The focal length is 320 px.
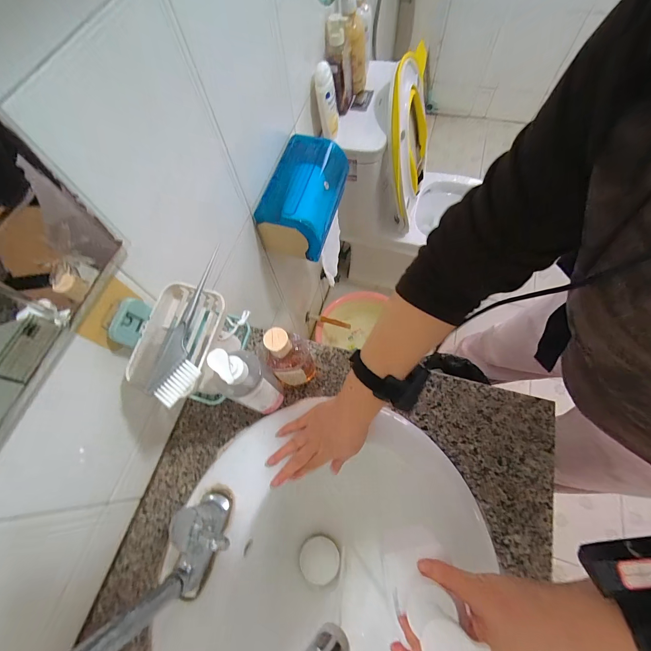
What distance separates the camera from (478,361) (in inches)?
40.30

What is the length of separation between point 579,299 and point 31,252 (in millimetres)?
715

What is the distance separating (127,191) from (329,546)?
2.197ft

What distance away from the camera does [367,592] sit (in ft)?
1.78

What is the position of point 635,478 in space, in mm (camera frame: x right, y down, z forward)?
(455, 224, 466)

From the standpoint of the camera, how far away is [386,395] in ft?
1.34

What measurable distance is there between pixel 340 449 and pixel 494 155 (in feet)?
6.90

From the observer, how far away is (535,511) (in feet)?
1.45

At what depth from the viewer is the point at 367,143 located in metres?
1.04

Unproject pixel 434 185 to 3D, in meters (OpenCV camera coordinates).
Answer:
(0.417, -0.534, 1.219)

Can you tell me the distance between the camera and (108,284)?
0.34 metres

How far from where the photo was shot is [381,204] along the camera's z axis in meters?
1.04

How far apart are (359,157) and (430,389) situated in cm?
63.3

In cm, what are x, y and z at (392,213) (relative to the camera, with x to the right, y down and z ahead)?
(23.2, -38.6, 109.8)

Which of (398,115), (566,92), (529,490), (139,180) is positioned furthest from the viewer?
(398,115)

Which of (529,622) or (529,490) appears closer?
(529,622)

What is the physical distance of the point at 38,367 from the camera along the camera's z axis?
0.28 meters

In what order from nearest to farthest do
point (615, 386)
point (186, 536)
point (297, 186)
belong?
point (615, 386) < point (186, 536) < point (297, 186)

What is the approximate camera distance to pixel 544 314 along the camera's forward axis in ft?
1.86

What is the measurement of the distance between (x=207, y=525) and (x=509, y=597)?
0.34 meters

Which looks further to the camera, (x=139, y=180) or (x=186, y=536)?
(x=139, y=180)

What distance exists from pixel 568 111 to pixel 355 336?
1170mm

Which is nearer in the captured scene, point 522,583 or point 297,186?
point 522,583
